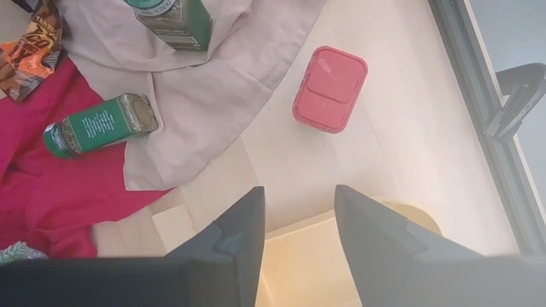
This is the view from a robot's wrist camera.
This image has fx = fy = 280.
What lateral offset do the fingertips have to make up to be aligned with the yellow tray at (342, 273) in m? right: 0.073
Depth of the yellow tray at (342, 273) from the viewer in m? 0.333
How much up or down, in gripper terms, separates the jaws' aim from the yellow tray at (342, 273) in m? down: 0.195
